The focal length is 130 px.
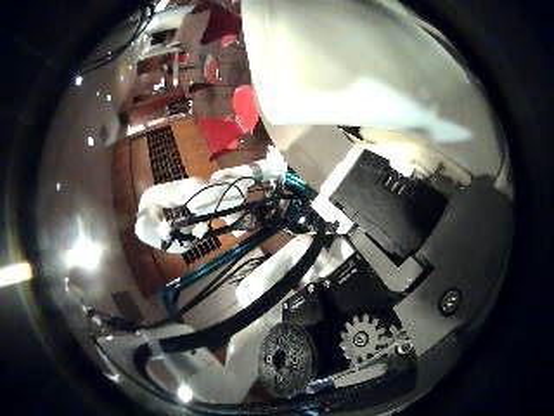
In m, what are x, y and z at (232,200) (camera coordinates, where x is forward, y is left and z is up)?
(0.431, 0.138, 0.016)

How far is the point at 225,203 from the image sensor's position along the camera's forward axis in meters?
0.422

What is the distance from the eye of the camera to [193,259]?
2.443m

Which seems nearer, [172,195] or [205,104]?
[172,195]

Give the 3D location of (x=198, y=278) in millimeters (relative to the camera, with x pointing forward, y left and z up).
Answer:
(527, 363, -350)

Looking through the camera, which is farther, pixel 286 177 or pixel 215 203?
pixel 286 177

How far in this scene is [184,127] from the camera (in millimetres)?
3188

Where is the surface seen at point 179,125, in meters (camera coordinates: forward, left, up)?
(3.122, 2.941, 2.462)

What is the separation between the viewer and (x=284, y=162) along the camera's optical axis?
625 mm

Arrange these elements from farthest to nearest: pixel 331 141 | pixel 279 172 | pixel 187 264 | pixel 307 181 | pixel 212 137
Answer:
pixel 187 264 → pixel 212 137 → pixel 279 172 → pixel 307 181 → pixel 331 141

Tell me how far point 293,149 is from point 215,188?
294 mm

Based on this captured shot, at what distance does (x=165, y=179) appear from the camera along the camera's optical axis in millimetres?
2576

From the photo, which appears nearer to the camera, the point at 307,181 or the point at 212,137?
the point at 307,181

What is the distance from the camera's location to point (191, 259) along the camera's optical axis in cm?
242.4

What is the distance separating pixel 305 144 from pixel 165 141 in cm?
427.6

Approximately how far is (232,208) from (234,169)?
19.9cm

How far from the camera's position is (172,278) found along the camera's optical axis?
204.5 centimetres

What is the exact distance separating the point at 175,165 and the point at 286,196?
138.11 inches

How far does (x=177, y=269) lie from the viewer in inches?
85.55

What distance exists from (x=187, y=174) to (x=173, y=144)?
1.123m

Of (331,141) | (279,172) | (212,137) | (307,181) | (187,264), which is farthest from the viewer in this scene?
(187,264)

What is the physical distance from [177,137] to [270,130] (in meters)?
4.065

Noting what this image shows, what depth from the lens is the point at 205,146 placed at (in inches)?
129.65
